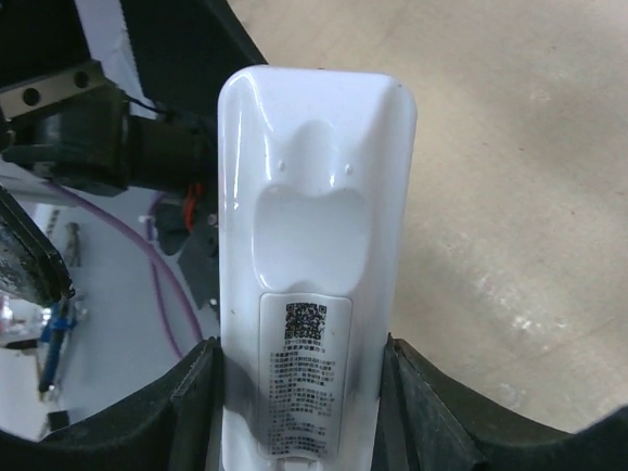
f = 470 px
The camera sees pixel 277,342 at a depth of 4.9 in.
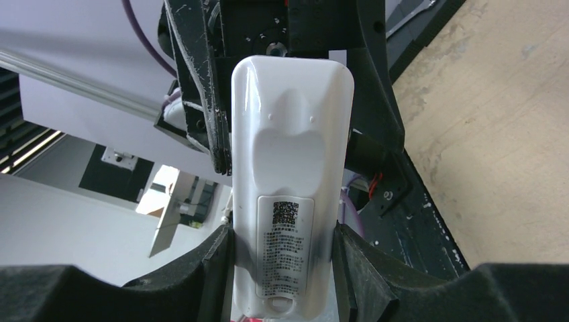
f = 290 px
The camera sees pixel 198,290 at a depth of 3.4 in.
